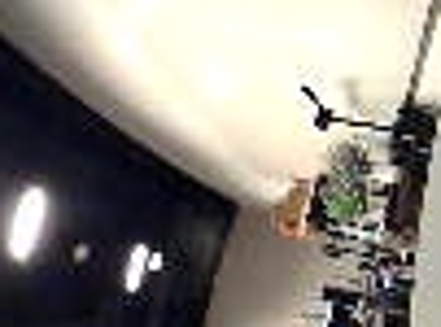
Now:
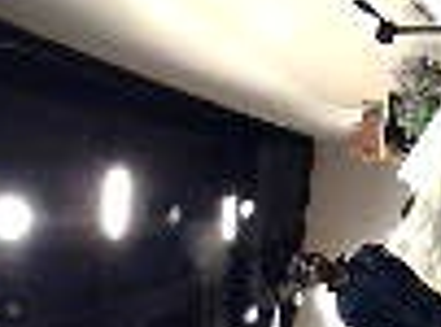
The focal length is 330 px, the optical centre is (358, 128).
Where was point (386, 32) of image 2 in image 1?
[323, 120]
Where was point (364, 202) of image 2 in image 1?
[274, 278]
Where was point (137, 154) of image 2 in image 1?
[59, 178]
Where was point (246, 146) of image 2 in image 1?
[168, 197]
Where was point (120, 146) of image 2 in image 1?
[43, 164]
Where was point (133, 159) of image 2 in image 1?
[53, 181]
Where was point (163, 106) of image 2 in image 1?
[94, 137]
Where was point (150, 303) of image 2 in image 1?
out of view
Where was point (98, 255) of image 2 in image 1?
out of view
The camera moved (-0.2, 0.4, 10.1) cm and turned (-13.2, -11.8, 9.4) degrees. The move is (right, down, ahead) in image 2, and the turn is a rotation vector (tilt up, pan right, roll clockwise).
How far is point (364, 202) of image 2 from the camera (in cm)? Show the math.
In image 1: (274, 278)
Lens distortion: too large to triangulate
Depth by eye ≈ 703.5 cm
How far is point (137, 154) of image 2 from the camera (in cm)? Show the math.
In image 1: (59, 178)
Lens distortion: too large to triangulate
Depth by eye ≈ 354.2 cm
